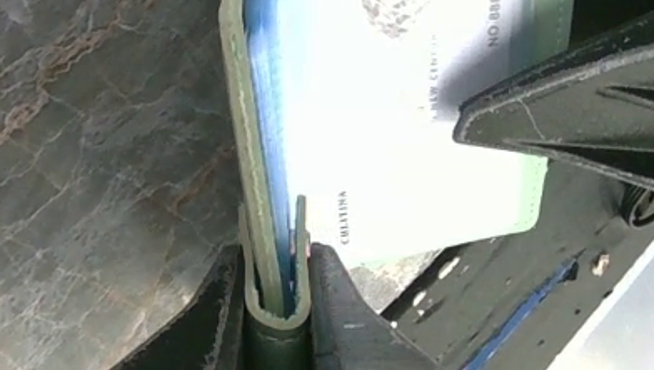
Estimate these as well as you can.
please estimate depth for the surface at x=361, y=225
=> Approximately 20.0 centimetres
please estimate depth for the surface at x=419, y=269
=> Approximately 25.4 centimetres
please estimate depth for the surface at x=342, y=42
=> Approximately 17.2 centimetres
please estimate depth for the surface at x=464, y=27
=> Approximately 18.1 centimetres
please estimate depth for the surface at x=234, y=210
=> Approximately 18.7 centimetres
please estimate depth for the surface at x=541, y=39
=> Approximately 18.8 centimetres
